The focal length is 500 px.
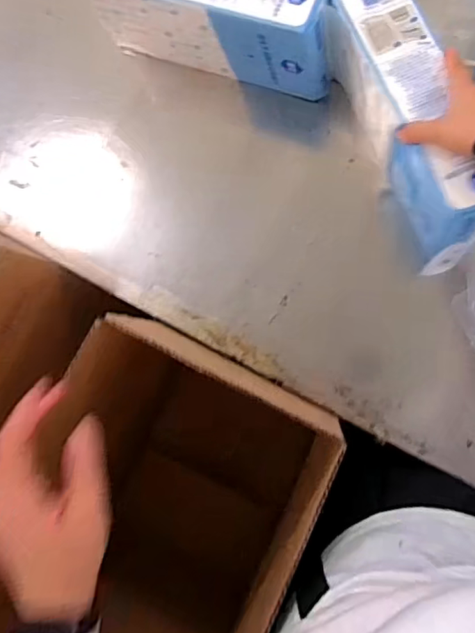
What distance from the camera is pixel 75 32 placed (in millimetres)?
780

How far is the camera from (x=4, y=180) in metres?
0.72

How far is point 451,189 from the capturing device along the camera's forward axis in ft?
1.50

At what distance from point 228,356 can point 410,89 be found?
380 mm

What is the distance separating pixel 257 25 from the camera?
522mm

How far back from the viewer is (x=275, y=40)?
1.761 ft

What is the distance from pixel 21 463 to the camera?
407 millimetres

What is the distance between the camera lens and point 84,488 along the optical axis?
41.1cm

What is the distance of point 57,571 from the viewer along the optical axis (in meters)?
0.41

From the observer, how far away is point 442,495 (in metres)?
0.57

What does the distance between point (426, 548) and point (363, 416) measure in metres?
0.17

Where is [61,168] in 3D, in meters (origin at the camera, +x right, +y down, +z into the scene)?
(-0.245, -0.219, 0.747)

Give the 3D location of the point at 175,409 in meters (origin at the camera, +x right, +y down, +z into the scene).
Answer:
(-0.095, 0.145, 0.964)

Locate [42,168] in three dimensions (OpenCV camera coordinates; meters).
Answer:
(-0.266, -0.216, 0.738)

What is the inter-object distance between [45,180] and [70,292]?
16.5cm
